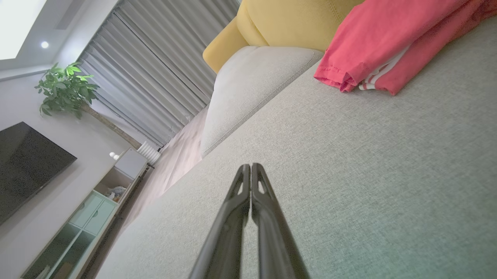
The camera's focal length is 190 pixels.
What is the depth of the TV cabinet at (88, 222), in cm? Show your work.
Physical span ≈ 36.9 cm
Opposite edges: (74, 211), (105, 235)
Span in the image = √((105 - 74)² + (235 - 211)²) = 39 px
Depth = focal length · physical span / span in the image = 190 · 36.9 / 39 = 179.8 cm
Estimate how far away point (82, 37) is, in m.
2.977
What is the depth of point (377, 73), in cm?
20.4
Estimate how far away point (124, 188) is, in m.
2.569
